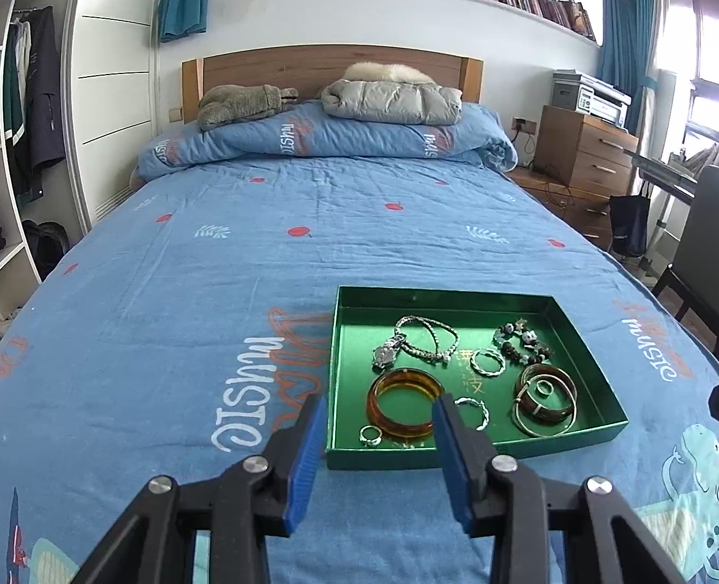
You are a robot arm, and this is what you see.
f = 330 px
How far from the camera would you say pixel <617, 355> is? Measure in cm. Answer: 35.0
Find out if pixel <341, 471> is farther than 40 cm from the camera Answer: no
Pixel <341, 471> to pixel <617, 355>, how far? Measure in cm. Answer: 39.7
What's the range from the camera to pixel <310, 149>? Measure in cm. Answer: 113.5
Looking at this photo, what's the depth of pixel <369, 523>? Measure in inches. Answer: 8.0
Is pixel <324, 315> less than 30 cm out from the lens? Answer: no
